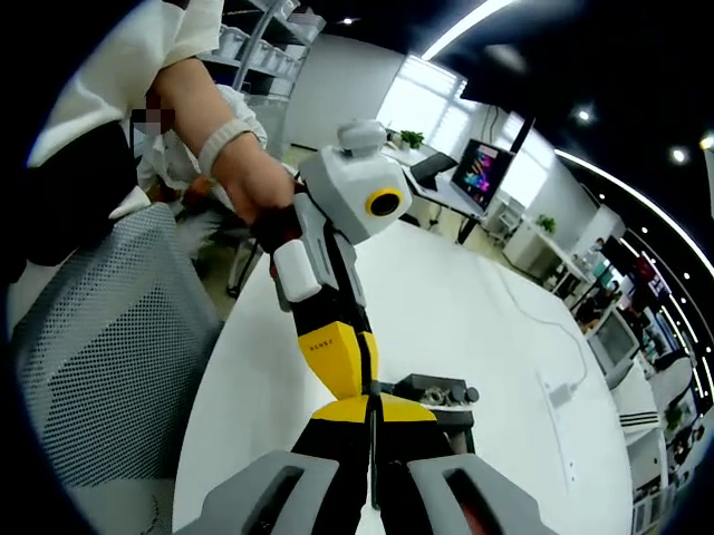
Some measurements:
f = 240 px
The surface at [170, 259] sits one hundred fifty-nine millimetres from the camera.
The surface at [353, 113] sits three thousand two hundred fifty-two millimetres from the camera.
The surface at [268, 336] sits two hundred forty-six millimetres from the camera.
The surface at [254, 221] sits one hundred fifty-four millimetres from the camera.
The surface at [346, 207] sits one hundred fifty-three millimetres from the camera.
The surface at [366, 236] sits one hundred ninety-one millimetres from the camera.
